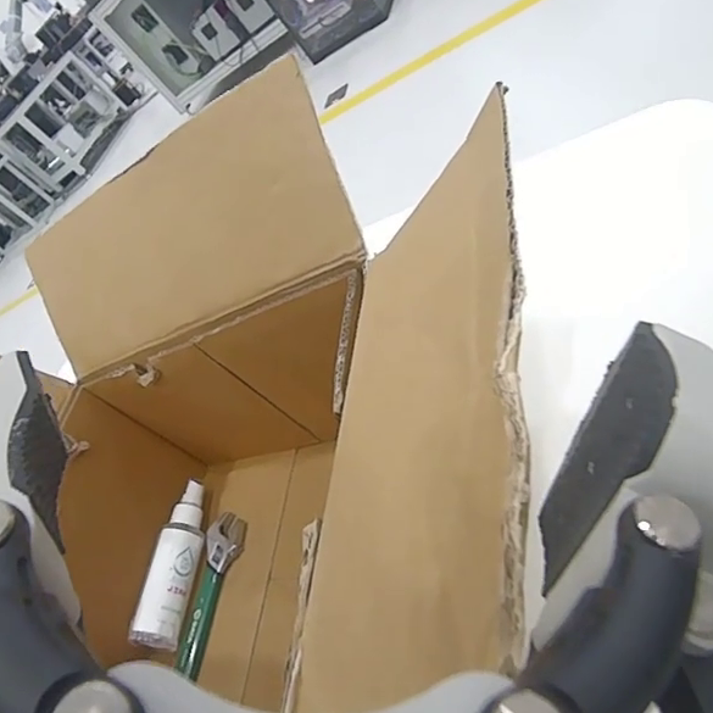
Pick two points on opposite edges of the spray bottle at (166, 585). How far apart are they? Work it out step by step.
Real size: about 13.2 cm
Edge pixels: (150, 648), (195, 482)
Size in the image = sqrt((195 - 150)^2 + (648 - 482)^2) = 172 px
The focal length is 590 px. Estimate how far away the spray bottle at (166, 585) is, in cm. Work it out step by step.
Depth = focal length * real size / size in the image = 590 * 13.2 / 172 = 45.3 cm
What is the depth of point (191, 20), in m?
3.447
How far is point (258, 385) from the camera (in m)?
0.416
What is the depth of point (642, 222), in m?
0.409
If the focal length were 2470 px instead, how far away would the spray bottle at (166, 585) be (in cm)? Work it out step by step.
Depth = focal length * real size / size in the image = 2470 * 13.2 / 172 = 189.6 cm
